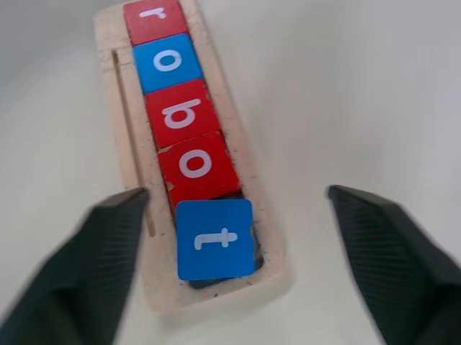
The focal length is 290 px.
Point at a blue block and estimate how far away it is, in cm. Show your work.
Pixel: (215, 240)
Edge pixels: (213, 200), (217, 278)
Span in pixels = sqrt((217 - 213)^2 + (278 - 200)^2) = 78 px
True span ≈ 3.2 cm
Depth = focal length * true span / span in pixels = 290 * 3.2 / 78 = 11.9 cm
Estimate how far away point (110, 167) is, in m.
0.145
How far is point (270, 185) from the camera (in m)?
0.136
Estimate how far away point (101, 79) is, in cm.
16.5
